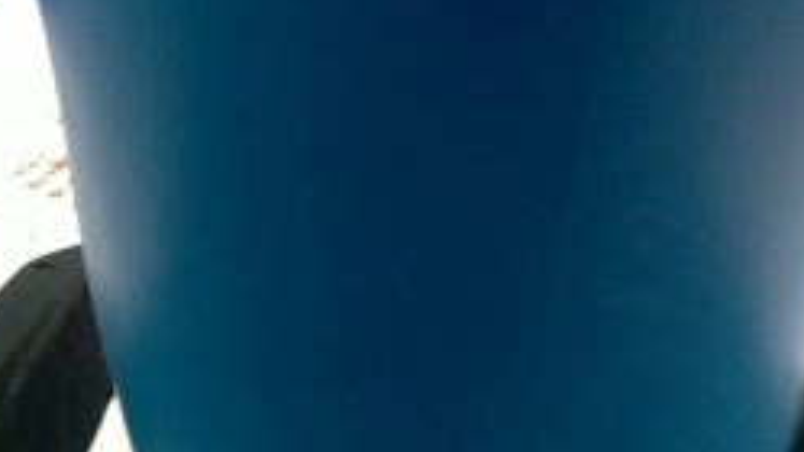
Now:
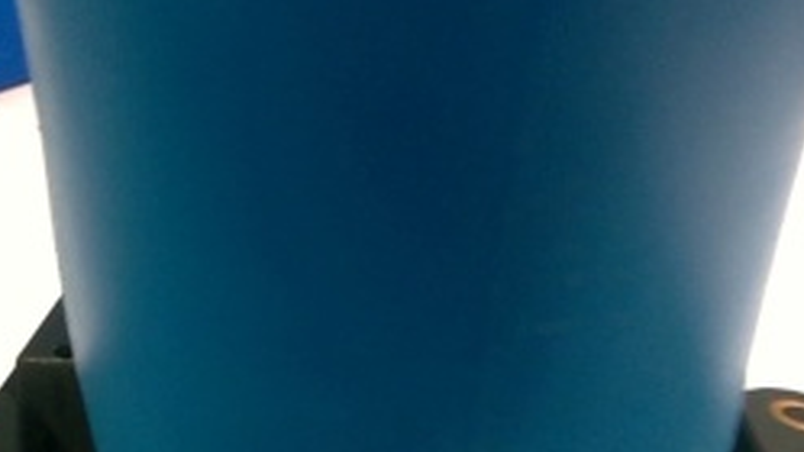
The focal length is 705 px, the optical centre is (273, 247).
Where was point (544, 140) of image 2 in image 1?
on the gripper
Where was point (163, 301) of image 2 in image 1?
on the gripper
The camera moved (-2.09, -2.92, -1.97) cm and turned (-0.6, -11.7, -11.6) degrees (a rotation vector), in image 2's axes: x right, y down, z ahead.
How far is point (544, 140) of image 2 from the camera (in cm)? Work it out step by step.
Match in image 1: it moves with the camera, so can't triangulate
Depth by eye ≈ 3.9 cm
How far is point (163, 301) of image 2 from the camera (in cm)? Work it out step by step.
Match in image 1: it moves with the camera, so can't triangulate
Depth by eye ≈ 5.0 cm
